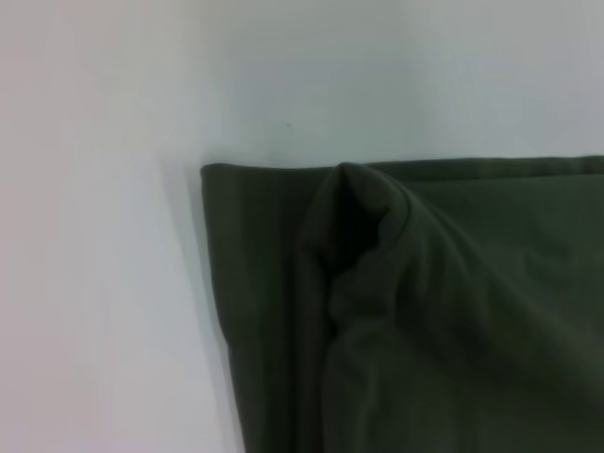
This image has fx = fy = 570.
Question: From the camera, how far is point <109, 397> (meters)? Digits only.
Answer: 0.180

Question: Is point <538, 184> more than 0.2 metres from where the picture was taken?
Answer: yep

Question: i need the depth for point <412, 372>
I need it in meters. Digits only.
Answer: 0.218

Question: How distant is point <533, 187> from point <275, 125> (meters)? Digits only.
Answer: 0.137

